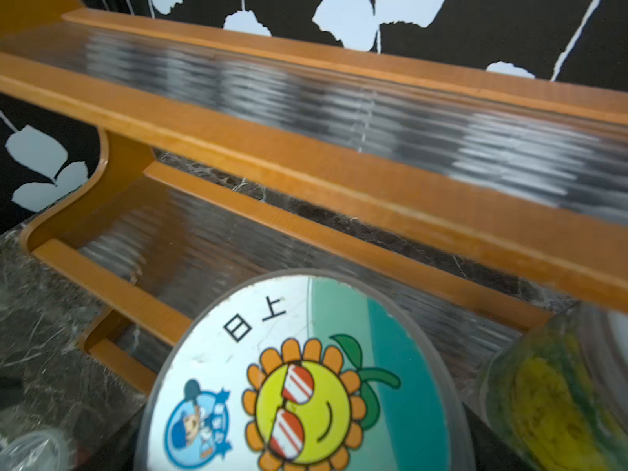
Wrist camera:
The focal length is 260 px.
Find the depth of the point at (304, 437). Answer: 6.5 cm.
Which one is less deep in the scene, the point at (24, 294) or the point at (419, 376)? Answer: The point at (419, 376).
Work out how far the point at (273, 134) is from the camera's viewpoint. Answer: 9.4 cm.
